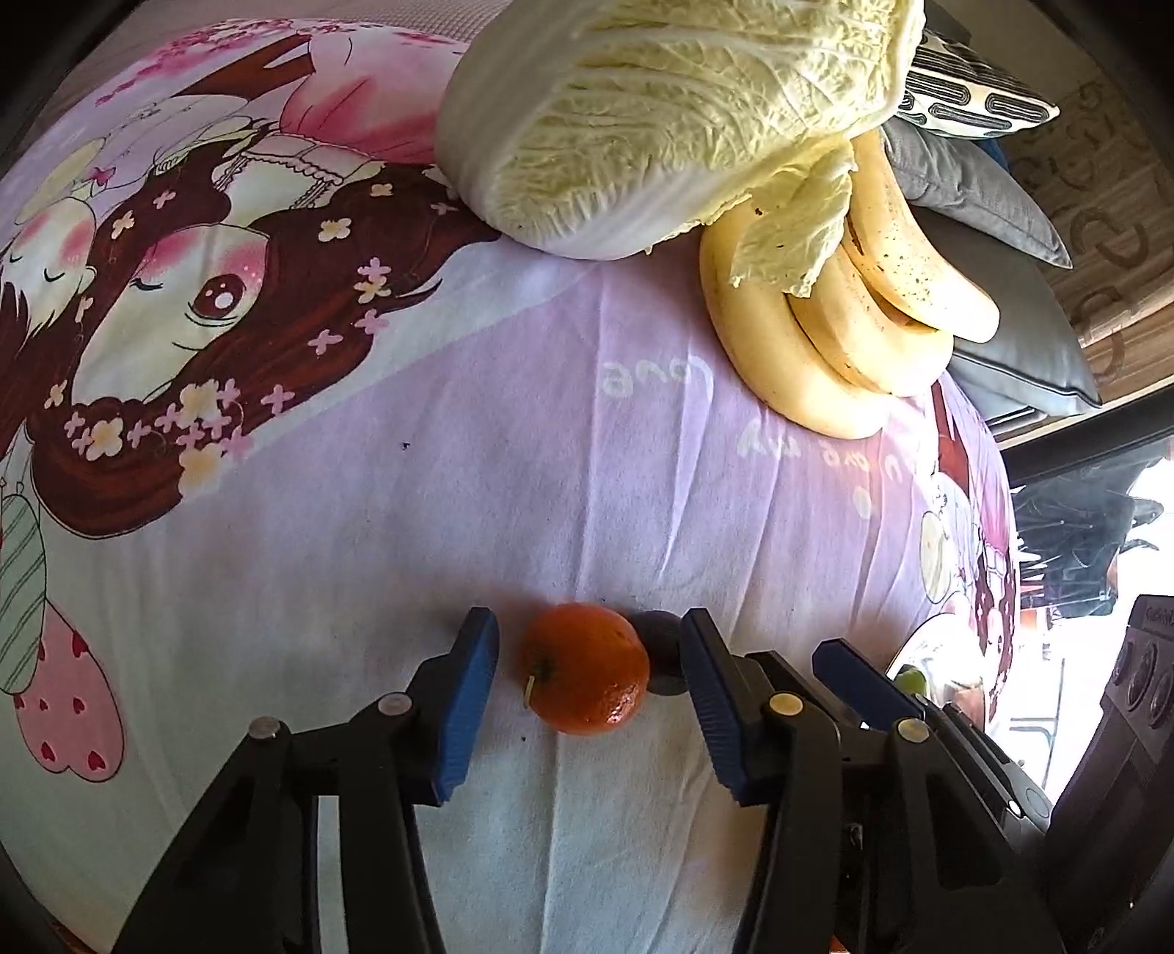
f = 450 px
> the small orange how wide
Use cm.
Approximately 3.3 cm.
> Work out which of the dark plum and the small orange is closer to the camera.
The small orange.
